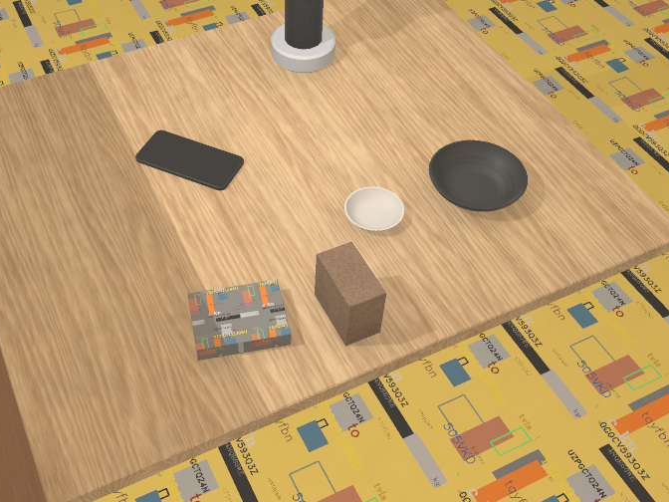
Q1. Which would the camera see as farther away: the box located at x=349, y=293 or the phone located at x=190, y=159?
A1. phone

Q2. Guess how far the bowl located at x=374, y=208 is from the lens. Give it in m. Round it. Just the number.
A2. 1.2

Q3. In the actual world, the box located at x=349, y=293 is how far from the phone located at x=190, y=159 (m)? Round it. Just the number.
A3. 0.4

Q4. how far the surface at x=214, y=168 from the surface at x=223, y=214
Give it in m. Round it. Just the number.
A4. 0.1

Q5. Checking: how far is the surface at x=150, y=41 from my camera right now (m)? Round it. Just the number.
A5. 2.5

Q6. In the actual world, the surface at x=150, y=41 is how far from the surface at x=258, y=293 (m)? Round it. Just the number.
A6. 1.6

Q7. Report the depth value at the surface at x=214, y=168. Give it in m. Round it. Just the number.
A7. 1.2

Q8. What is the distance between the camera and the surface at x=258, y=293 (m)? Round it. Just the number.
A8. 1.1

